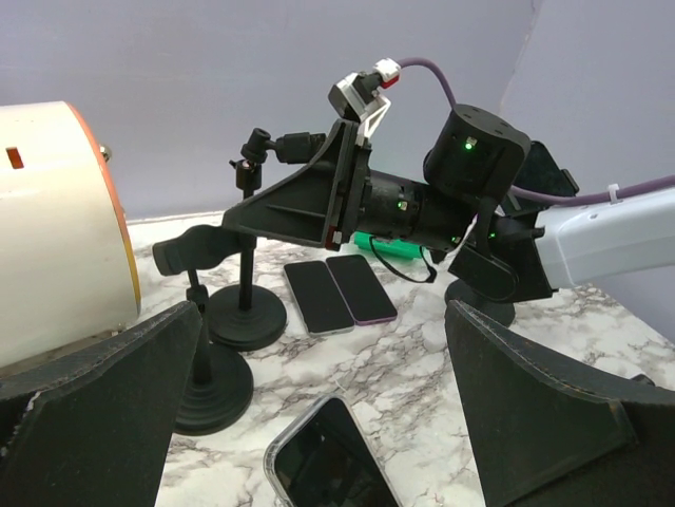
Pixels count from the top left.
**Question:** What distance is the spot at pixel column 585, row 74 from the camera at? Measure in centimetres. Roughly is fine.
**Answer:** About 76 centimetres

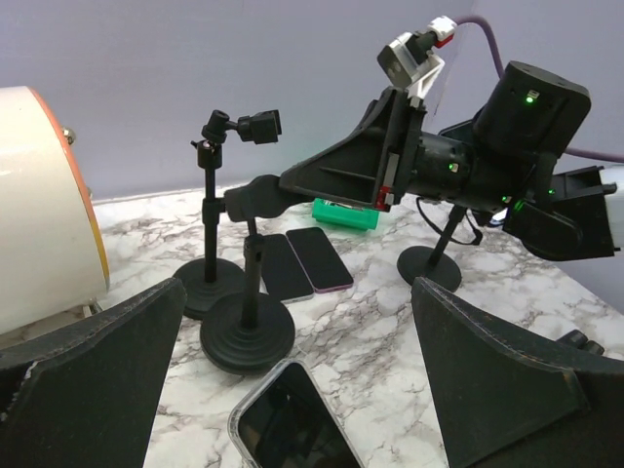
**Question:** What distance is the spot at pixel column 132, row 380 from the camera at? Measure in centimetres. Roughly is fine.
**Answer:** About 11 centimetres

